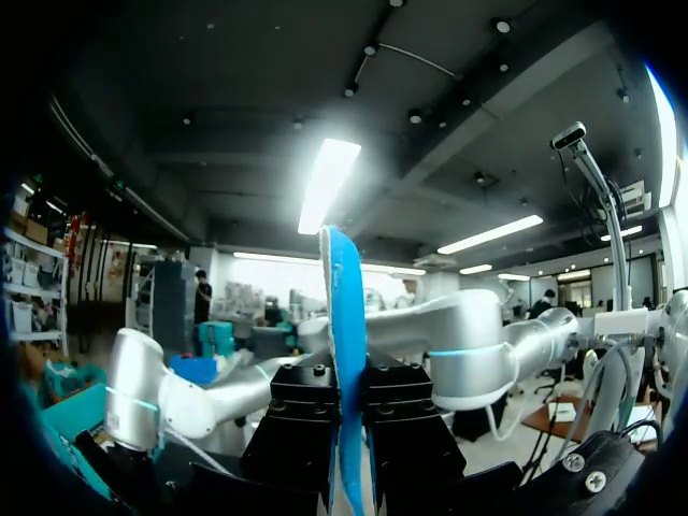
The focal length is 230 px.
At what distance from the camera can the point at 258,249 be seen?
512.1cm

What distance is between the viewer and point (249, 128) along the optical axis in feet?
7.191

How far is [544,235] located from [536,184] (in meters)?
2.302

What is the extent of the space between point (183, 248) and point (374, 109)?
558.2cm

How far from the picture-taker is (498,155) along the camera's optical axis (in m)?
2.124

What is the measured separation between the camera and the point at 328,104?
6.204 feet

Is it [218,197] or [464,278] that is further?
[464,278]

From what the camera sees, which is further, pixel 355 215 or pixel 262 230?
pixel 262 230

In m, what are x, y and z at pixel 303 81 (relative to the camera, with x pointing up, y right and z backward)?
(1.719, -0.442, -1.586)

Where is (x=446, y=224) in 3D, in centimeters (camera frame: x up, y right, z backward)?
(77.4, 184.3, -406.2)

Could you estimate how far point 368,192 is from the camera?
338.5 cm

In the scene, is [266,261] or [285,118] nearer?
[285,118]

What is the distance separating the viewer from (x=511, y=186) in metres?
2.649

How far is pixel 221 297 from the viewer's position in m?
4.992

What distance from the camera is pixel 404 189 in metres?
2.778

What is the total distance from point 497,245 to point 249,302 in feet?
20.301

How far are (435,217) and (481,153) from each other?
5.780 feet
